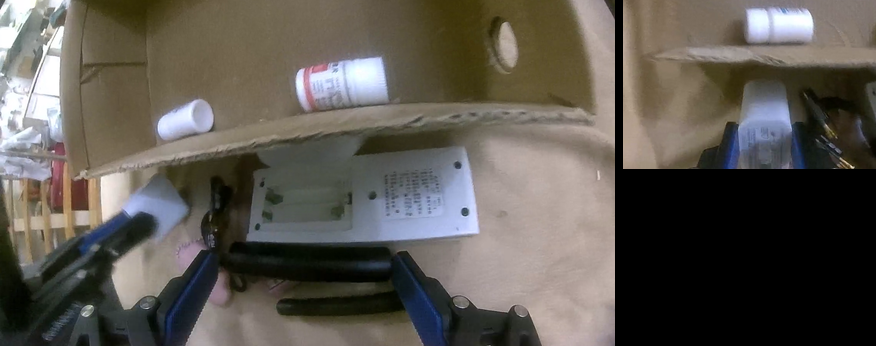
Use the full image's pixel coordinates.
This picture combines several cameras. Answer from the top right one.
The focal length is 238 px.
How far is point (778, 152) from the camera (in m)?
0.113
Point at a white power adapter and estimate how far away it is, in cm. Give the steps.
Pixel: (766, 126)
Endpoints: (738, 130), (791, 130)
Apparent size = 791 - 738 = 53 px
Physical size ≈ 2.6 cm
Distance = focal length * physical size / apparent size = 238 * 2.6 / 53 = 11.7 cm
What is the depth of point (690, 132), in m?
0.154
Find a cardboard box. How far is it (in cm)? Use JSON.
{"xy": [806, 58], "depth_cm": 9.4}
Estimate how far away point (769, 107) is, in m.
0.123
